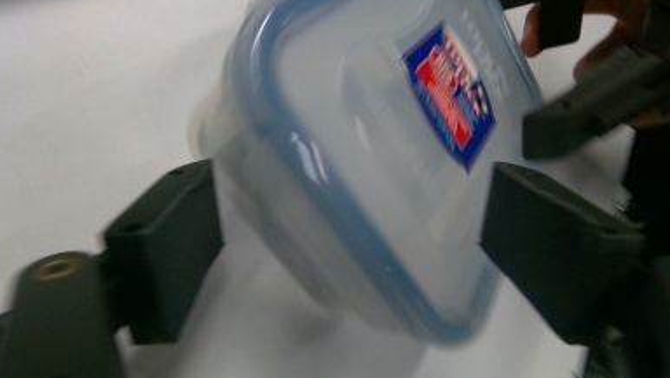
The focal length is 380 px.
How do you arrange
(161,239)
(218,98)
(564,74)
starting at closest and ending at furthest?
(161,239) < (218,98) < (564,74)

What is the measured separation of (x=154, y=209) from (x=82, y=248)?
0.154 feet

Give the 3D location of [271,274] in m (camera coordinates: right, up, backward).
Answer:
(-0.021, -0.028, -0.124)

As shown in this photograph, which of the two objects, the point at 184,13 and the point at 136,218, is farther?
the point at 184,13

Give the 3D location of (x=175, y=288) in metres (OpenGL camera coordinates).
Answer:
(-0.033, -0.020, -0.076)

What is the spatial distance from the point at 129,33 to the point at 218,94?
0.133 feet

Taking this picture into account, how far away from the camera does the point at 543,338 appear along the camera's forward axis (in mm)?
165

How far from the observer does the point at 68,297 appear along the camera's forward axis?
0.06m

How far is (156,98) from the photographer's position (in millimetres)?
135

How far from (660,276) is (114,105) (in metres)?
0.15

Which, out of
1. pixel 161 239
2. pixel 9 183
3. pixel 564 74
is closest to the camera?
pixel 161 239

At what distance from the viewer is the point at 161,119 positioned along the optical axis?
132mm

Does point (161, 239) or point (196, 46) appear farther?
point (196, 46)

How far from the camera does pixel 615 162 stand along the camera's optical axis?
0.26 metres

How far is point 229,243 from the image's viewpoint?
0.398 ft

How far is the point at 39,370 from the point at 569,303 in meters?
0.09

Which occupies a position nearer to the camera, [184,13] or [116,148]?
[116,148]

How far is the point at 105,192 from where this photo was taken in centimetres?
11.3

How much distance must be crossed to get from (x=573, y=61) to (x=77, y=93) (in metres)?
0.34

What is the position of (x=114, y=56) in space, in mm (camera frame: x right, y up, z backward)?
(-81, 48, -135)

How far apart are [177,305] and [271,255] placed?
5.1 cm

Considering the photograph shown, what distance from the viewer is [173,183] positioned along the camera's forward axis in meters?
0.09

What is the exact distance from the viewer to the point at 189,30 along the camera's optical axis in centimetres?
15.6
